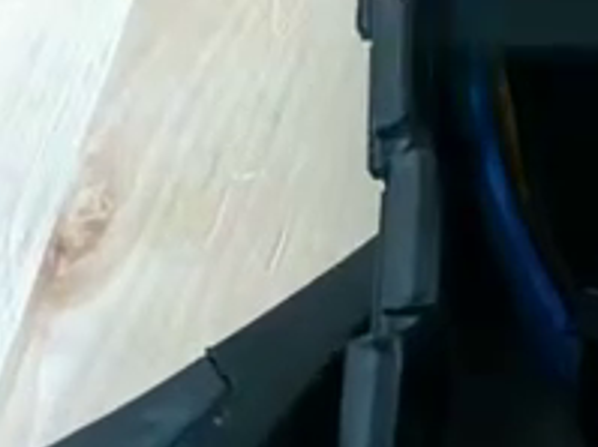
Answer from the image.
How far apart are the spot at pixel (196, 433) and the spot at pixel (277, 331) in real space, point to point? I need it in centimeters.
About 1.6 cm apart.
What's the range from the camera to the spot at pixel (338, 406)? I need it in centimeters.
Roughly 7.5 cm.
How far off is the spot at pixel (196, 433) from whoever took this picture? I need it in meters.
About 0.069 m from the camera.
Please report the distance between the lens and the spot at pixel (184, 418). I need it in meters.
0.071 m.
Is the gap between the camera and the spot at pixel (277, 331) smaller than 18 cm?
yes
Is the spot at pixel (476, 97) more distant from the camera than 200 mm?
no
